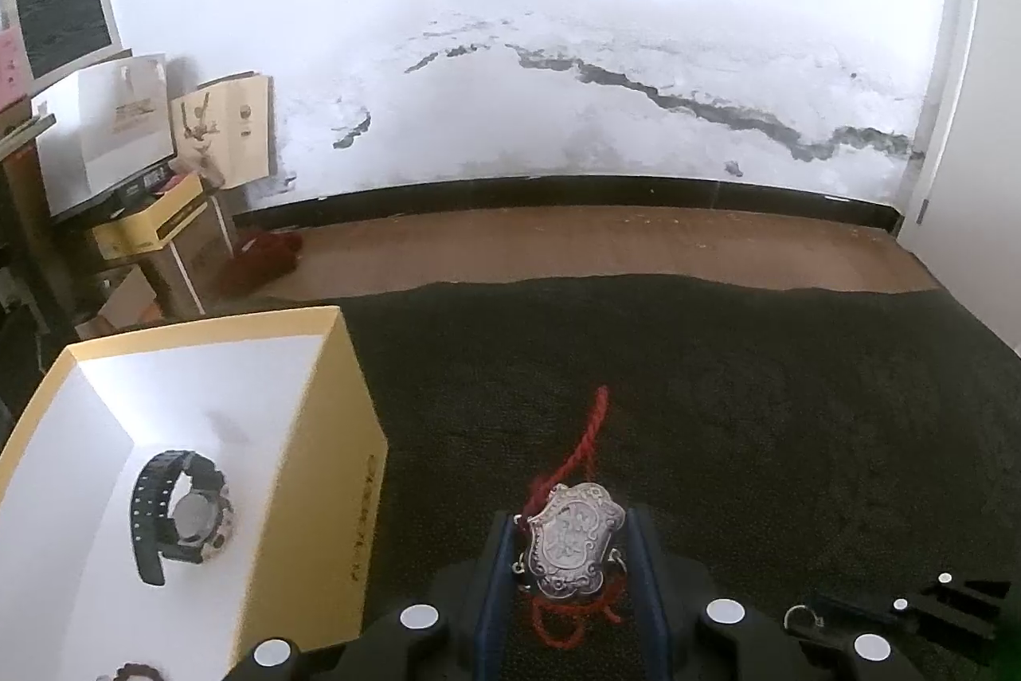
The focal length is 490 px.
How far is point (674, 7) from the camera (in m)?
1.044
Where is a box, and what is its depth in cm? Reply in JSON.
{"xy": [215, 385], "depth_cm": 24.5}
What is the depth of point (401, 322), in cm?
37.6
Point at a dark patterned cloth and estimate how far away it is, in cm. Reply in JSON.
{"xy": [803, 439], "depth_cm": 30.6}
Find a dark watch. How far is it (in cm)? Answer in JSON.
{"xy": [189, 532], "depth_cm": 19.9}
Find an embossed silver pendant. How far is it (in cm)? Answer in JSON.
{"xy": [569, 536], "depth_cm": 11.3}
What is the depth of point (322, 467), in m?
0.184
